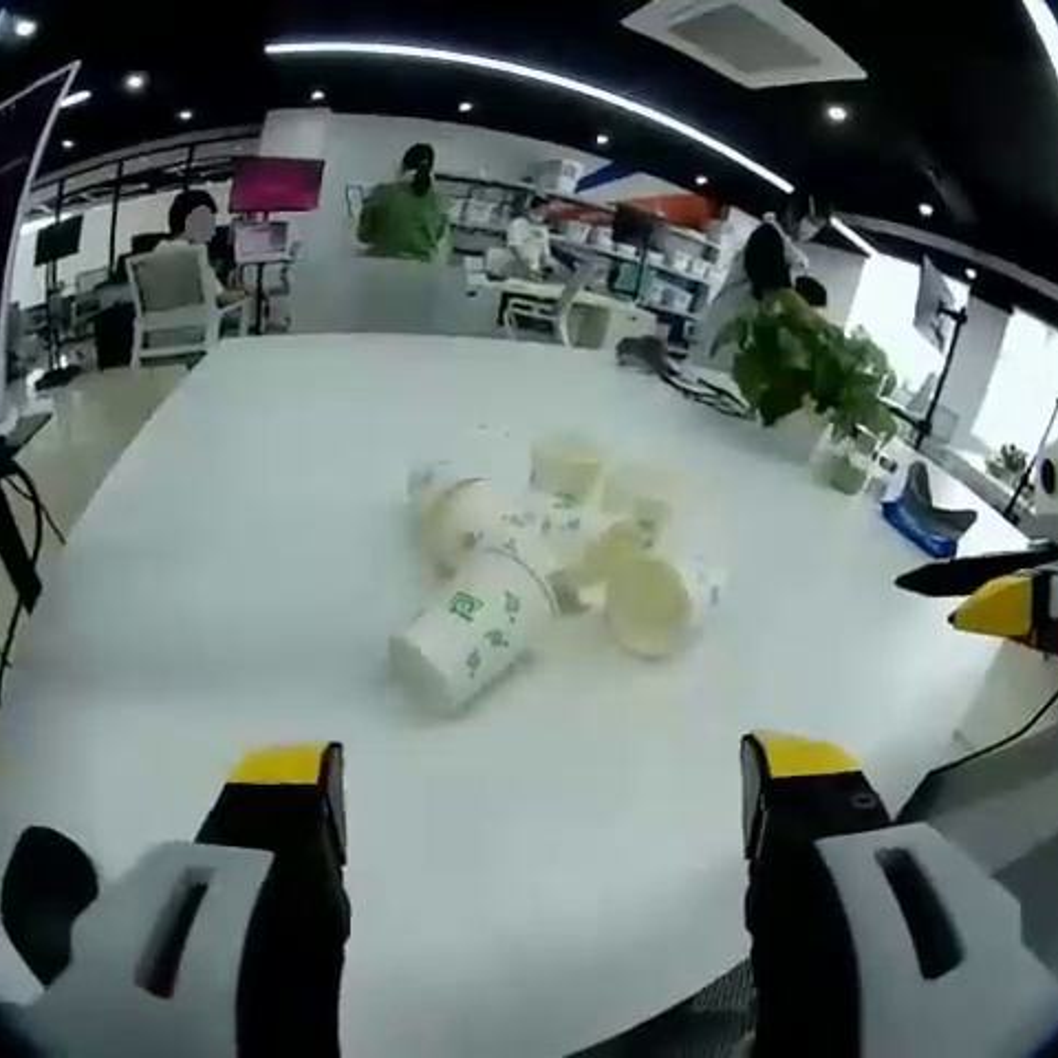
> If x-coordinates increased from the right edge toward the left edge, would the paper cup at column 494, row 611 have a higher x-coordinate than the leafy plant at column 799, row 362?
yes
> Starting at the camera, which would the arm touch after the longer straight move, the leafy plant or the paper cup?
the leafy plant
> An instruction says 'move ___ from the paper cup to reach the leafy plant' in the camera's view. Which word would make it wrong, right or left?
left
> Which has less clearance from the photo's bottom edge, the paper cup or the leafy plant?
the paper cup
